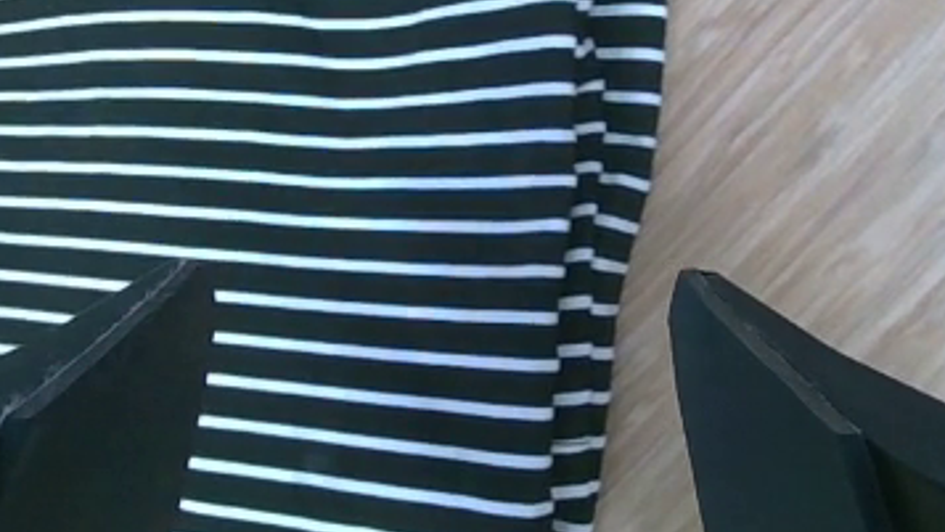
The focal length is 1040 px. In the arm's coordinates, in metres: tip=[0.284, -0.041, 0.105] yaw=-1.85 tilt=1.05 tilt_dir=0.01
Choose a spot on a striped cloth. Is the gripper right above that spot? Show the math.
Striped cloth: pixel (340, 70)
Spot straight below the gripper: (607, 297)
Offset right in the image ≈ -0.058 m
Offset up in the image ≈ 0.051 m
Image right, in the arm's axes = (cos(yaw), sin(yaw)) = (cos(-1.85), sin(-1.85)) = (-0.276, -0.961)
Image up, in the arm's axes = (-sin(yaw), cos(yaw)) = (0.961, -0.276)
Move = offset right × image right + offset up × image up = -0.058 × (-0.276, -0.961) + 0.051 × (0.961, -0.276) = (0.065, 0.042) m
Target = tip + move = (0.284, -0.041) + (0.065, 0.042) = (0.349, 0.001) m
Length of the move = √(0.065² + 0.042²) = 0.077 m
Lined up (within 0.02 m)? 0.077 ≥ 0.02, so no
